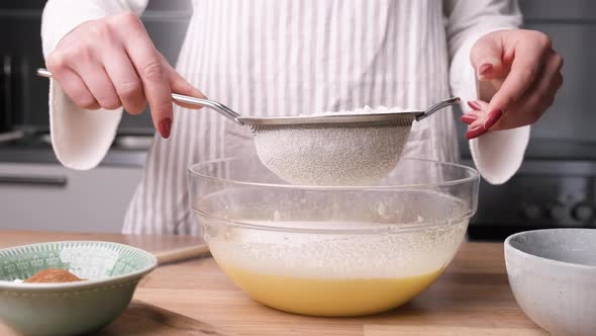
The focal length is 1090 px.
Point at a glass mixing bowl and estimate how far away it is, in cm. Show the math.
Pixel: (332, 233)
Edges: (203, 233), (464, 235)
Size in pixels = √((464 - 203)² + (235 - 233)²) = 261 px
Actual size ≈ 19.2 cm
Depth = focal length × actual size / size in pixels = 1090 × 19.2 / 261 = 80.2 cm
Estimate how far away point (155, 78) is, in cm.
86.9
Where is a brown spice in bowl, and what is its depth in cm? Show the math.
Pixel: (53, 276)
Edges: (23, 281), (84, 279)
Size in pixels = √((84 - 23)² + (281 - 279)²) = 61 px
Actual size ≈ 4.1 cm
Depth = focal length × actual size / size in pixels = 1090 × 4.1 / 61 = 73.3 cm
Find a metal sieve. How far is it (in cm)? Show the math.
Pixel: (325, 142)
Edges: (37, 72), (401, 151)
Size in pixels = √((401 - 37)² + (151 - 72)²) = 372 px
Actual size ≈ 28.8 cm
Depth = focal length × actual size / size in pixels = 1090 × 28.8 / 372 = 84.4 cm
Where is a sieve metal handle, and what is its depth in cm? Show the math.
Pixel: (185, 100)
Edges: (37, 70), (239, 114)
Size in pixels = √((239 - 37)² + (114 - 70)²) = 207 px
Actual size ≈ 16.4 cm
Depth = focal length × actual size / size in pixels = 1090 × 16.4 / 207 = 86.4 cm
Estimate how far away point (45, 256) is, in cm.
81.7
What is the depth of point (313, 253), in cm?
78.5
